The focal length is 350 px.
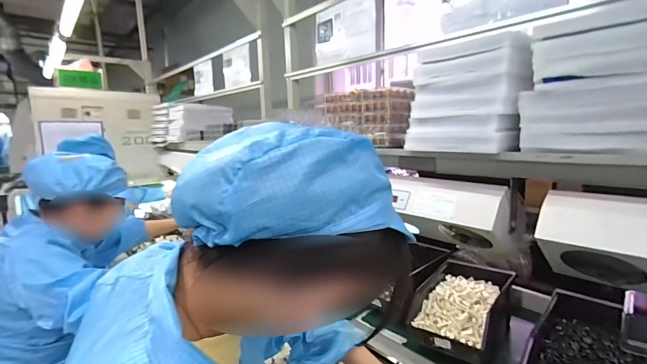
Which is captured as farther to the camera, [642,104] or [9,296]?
[9,296]

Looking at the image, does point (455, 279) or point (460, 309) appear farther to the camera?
point (455, 279)

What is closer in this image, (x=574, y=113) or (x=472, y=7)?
(x=574, y=113)

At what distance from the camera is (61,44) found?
2128mm

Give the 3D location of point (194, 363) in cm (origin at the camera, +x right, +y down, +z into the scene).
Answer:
(-10.0, 14.1, 27.0)

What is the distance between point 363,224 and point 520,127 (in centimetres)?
46.7

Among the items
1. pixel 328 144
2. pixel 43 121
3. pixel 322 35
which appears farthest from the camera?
pixel 43 121

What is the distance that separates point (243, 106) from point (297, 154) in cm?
206.3

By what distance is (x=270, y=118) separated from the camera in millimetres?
1169

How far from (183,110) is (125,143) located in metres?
0.496

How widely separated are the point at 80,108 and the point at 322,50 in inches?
61.87

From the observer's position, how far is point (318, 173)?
285 millimetres

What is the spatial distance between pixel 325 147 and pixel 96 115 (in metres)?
2.302

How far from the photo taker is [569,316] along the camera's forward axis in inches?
26.08

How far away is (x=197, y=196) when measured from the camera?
0.891 ft

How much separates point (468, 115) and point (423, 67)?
0.152 m

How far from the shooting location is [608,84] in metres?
0.502

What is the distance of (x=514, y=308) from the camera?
0.809 meters

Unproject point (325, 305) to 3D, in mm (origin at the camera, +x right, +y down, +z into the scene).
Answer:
(2, 132, 369)

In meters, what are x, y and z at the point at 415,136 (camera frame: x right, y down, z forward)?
(0.202, -0.098, 0.758)

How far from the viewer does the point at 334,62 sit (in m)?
1.310

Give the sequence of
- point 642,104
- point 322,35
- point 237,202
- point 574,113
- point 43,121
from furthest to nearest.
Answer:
point 43,121 → point 322,35 → point 574,113 → point 642,104 → point 237,202

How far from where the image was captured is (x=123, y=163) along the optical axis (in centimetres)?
224.2
